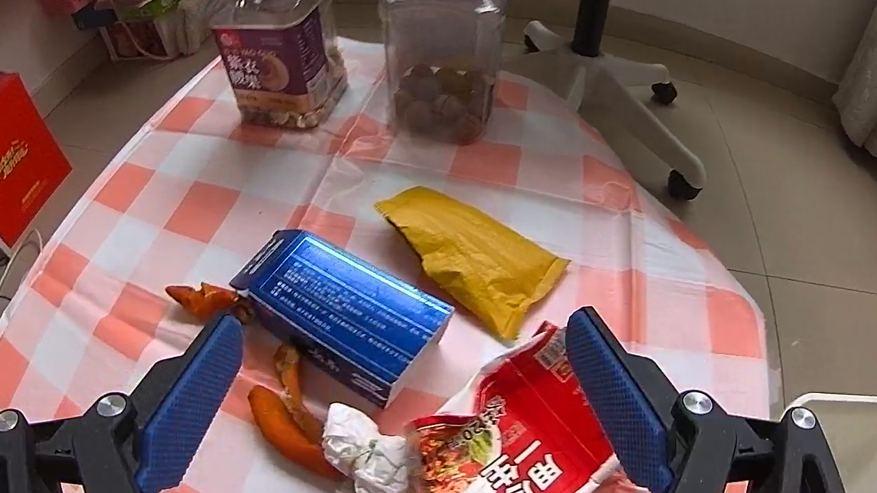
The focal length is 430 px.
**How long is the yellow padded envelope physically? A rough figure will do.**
13 centimeters.

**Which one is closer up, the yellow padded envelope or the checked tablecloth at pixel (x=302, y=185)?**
The yellow padded envelope.

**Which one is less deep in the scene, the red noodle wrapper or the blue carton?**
The red noodle wrapper.

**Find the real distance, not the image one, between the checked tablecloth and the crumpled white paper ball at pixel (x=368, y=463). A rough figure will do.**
23 centimeters.

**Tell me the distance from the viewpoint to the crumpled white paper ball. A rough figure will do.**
18 centimeters.

